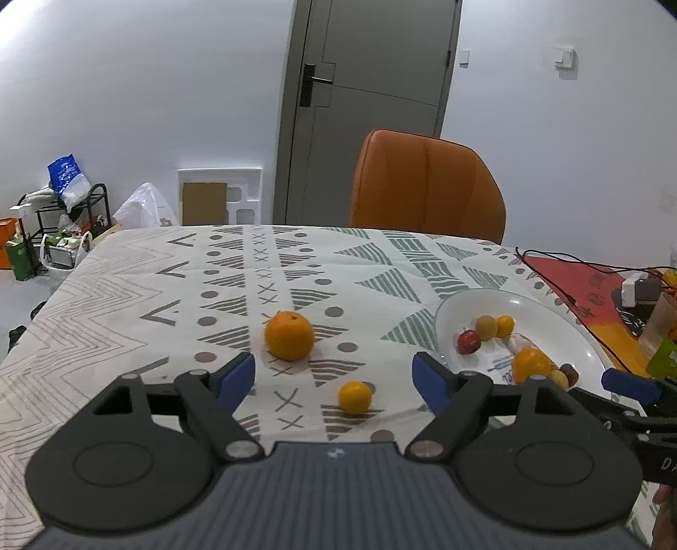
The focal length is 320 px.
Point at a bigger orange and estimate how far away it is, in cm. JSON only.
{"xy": [289, 341], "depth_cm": 25.1}
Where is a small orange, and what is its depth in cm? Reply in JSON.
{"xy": [354, 397], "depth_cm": 21.7}
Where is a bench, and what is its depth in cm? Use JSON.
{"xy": [127, 296], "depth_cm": 29.3}
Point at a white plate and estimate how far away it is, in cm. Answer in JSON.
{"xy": [546, 313], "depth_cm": 31.2}
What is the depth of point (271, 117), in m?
1.415
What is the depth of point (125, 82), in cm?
110.4
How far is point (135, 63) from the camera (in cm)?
106.4
